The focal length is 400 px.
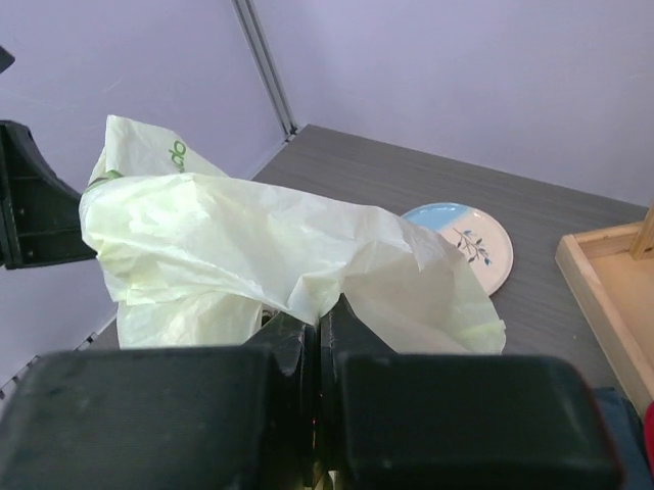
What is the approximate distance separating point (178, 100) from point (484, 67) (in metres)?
0.55

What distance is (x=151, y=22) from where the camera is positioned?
0.68 meters

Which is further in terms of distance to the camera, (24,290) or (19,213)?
(24,290)

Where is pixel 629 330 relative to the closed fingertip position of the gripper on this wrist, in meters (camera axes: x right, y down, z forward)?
(0.389, 0.092, 0.358)

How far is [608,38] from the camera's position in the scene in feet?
1.61

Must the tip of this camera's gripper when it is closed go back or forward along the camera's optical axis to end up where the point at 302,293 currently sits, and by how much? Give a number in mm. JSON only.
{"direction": "back", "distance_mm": 33}

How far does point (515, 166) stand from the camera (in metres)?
0.71

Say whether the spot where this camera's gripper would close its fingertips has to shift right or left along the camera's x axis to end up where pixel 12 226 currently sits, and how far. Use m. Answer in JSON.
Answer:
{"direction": "left", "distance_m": 0.210}

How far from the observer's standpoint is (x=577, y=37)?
1.674ft

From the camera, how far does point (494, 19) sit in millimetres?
555

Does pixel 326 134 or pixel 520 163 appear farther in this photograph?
pixel 326 134

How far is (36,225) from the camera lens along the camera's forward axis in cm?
27.7

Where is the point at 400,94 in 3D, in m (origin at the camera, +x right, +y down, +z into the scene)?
(0.134, -0.281, 0.747)

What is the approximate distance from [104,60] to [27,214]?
49.1cm

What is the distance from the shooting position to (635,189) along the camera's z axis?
0.61 m

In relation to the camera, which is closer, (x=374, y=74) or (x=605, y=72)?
(x=605, y=72)

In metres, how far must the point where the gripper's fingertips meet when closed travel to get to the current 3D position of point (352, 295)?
0.02

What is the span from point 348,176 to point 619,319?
0.52 metres

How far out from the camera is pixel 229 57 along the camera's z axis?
0.82 m

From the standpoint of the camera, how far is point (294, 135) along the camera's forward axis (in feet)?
3.27

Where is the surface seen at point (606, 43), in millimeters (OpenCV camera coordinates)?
(349, -253, 497)

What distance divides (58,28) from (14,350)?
53.8 centimetres

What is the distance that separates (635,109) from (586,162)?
0.11 metres

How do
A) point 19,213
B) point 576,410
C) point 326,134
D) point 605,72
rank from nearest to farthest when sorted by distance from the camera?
1. point 576,410
2. point 19,213
3. point 605,72
4. point 326,134

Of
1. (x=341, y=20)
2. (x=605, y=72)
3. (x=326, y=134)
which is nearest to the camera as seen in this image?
(x=605, y=72)

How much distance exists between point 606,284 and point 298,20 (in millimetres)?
689

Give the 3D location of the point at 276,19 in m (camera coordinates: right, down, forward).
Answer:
(-0.104, -0.448, 0.791)
